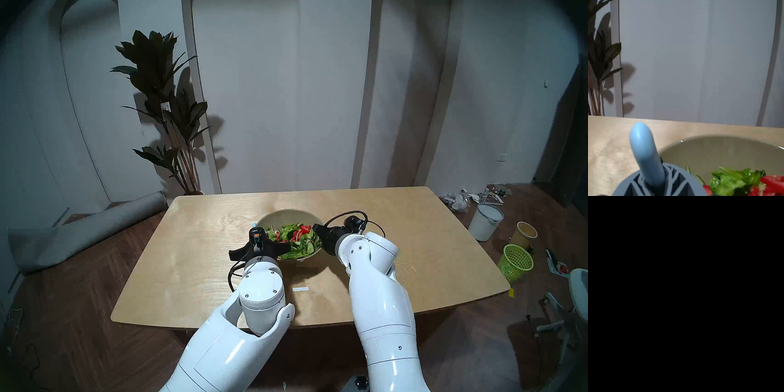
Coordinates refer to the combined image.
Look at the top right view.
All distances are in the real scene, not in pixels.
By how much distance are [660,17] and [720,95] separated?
84.8cm

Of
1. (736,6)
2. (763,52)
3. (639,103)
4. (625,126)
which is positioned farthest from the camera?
(639,103)

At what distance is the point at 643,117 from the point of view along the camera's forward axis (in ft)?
5.530

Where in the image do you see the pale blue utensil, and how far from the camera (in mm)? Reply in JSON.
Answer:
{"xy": [644, 156], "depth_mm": 80}

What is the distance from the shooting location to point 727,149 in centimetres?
24.7

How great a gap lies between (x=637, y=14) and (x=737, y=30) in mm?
845

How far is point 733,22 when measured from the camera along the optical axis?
4.364 feet

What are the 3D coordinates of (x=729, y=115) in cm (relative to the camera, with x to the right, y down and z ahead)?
(39.9, 14.7, 152.9)

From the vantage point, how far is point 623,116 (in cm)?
167.1

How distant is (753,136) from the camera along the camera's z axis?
1.498 ft

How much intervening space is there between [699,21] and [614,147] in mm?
1377

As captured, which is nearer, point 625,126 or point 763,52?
point 625,126

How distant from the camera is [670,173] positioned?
0.330ft

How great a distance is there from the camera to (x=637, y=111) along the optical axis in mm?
1666

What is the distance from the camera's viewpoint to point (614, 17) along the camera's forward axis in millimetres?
1339

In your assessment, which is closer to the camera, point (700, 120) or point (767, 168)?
point (767, 168)

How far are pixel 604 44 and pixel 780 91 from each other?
1650mm

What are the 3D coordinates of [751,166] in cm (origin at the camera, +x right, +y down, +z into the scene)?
(9.9, 9.8, 24.0)
